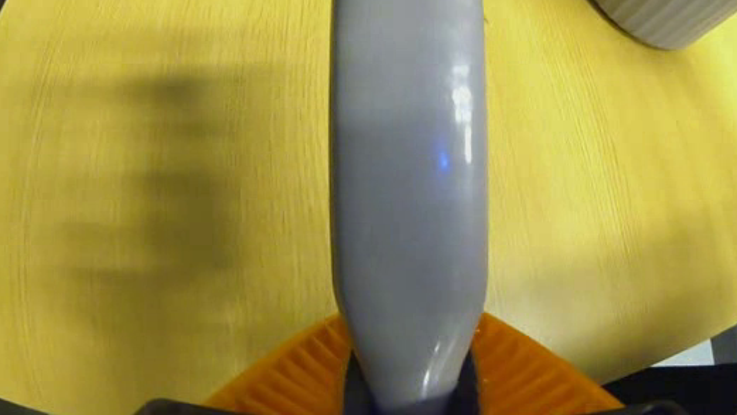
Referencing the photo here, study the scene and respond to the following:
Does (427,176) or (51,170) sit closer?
(427,176)

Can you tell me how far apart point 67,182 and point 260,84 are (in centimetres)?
17.6

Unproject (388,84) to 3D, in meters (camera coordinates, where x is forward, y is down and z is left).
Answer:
(0.100, -0.032, -0.004)

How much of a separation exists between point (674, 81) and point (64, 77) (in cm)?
59.0

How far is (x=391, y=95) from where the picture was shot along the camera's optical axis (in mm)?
100

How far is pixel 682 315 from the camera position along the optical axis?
325 millimetres

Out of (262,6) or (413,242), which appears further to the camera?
(262,6)

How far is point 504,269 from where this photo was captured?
0.325 meters

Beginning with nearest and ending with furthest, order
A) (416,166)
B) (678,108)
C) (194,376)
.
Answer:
(416,166) → (194,376) → (678,108)

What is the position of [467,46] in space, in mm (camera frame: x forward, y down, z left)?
(101, -44, -24)

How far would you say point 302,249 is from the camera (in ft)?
0.996

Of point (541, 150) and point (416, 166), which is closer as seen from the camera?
point (416, 166)

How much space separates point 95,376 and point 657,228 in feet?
1.522

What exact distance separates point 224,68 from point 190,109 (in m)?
0.047

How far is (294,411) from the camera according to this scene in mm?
97

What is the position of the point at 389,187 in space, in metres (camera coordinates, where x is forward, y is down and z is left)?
(0.103, -0.005, -0.005)

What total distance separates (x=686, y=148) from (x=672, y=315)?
0.621ft

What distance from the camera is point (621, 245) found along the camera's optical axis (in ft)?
1.108

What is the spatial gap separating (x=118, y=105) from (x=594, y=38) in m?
0.448

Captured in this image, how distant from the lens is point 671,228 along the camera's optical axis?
34.6 centimetres

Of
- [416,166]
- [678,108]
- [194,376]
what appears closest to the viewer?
[416,166]

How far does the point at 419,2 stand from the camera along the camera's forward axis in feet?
0.315

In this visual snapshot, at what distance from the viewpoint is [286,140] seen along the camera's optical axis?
1.049ft
